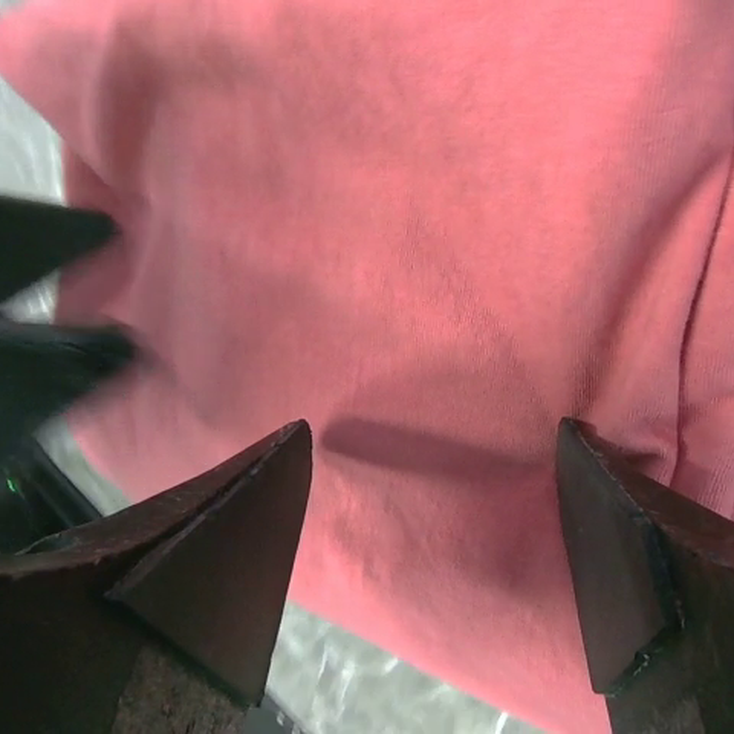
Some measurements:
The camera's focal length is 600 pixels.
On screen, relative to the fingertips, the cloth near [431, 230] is higher.
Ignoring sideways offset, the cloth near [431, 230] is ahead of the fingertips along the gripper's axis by 4 centimetres.
